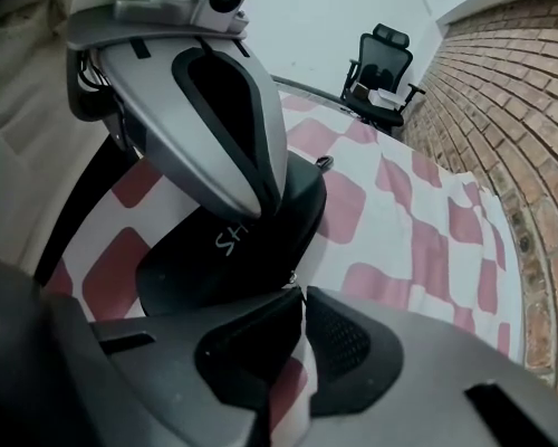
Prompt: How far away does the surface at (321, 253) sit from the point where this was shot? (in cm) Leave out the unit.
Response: 14.2

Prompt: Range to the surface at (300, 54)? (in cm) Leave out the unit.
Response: 144.7

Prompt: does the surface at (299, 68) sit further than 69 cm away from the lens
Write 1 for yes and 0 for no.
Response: 1

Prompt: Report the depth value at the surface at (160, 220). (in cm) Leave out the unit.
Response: 14.6

